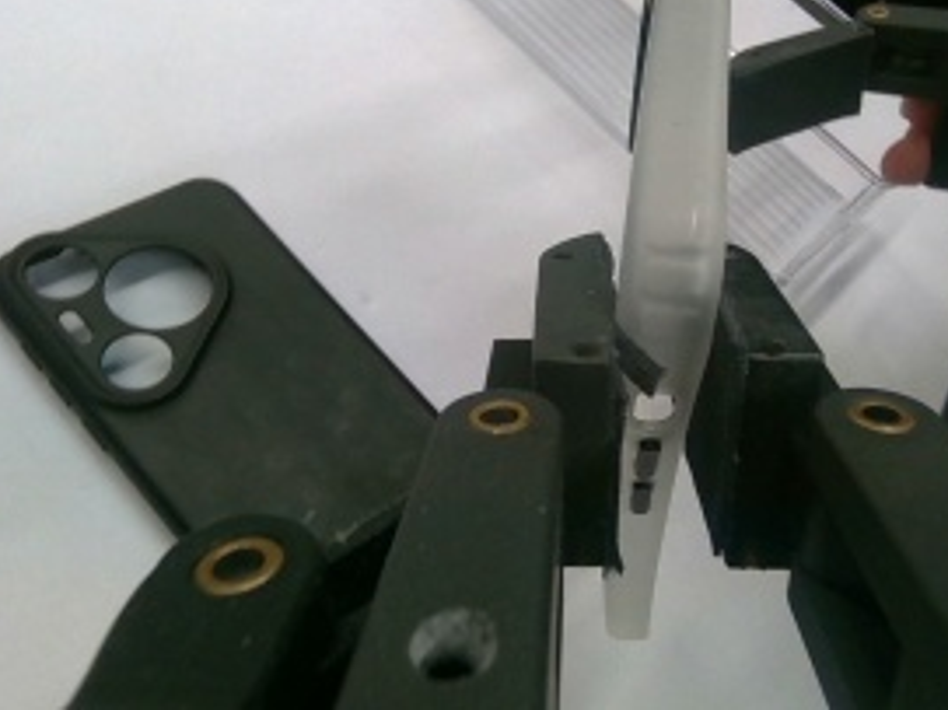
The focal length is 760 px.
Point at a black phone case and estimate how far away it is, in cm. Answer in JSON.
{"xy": [197, 379], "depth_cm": 21.4}
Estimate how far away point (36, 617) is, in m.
0.178
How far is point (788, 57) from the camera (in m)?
0.181
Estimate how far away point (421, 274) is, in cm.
27.6
